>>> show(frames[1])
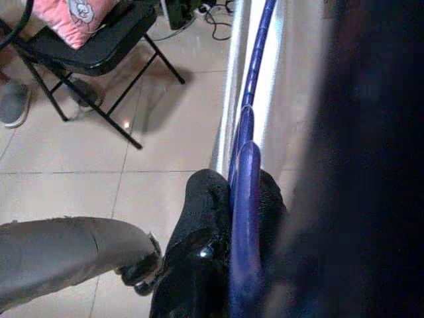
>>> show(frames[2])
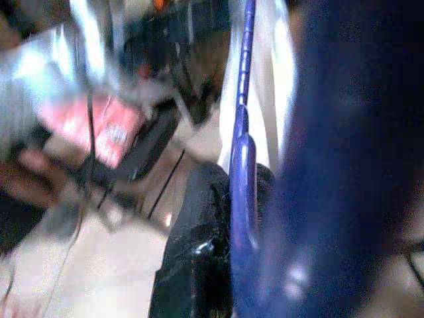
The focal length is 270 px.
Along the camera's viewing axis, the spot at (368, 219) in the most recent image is 6.2 cm out.
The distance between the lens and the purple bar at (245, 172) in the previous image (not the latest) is 7.0 cm.
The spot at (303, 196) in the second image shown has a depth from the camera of 7.1 cm.
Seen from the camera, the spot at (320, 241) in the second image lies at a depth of 5.8 cm.
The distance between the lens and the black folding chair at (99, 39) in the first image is 81.6 cm.
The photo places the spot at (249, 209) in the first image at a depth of 6.5 cm.
